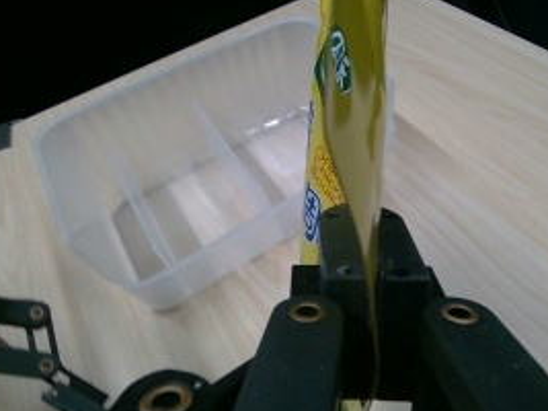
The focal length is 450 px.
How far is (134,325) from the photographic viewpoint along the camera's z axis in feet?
1.058

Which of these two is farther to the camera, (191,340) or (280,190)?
(280,190)

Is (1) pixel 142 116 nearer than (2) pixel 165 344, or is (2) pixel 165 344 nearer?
(2) pixel 165 344

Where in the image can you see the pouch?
(349, 91)

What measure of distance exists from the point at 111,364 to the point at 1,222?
0.194 meters

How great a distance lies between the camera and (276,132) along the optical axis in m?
0.424

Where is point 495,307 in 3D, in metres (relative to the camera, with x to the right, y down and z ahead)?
(0.144, 0.066, 0.279)

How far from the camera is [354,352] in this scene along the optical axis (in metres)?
0.076

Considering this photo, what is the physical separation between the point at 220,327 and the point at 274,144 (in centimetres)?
17.9

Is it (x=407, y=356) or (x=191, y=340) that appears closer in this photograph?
(x=407, y=356)

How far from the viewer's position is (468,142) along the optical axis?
1.230 feet

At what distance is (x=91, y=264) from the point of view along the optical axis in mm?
274

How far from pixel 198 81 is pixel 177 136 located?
51mm

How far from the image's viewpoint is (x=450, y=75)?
17.20 inches

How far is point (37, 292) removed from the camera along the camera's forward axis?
1.172ft

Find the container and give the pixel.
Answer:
(173, 196)

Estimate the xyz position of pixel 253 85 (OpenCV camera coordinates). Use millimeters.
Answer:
(-18, -107, 399)

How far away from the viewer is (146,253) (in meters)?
0.364
